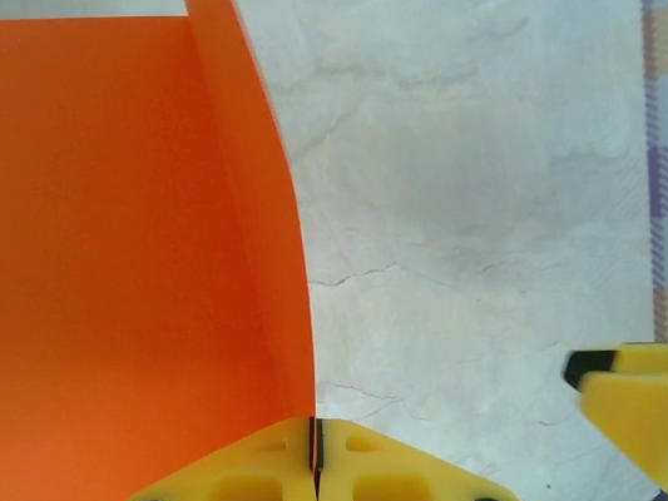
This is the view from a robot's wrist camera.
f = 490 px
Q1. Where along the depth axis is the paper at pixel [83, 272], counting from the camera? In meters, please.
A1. Approximately 0.186 m.

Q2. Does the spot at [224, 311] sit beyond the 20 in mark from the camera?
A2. no

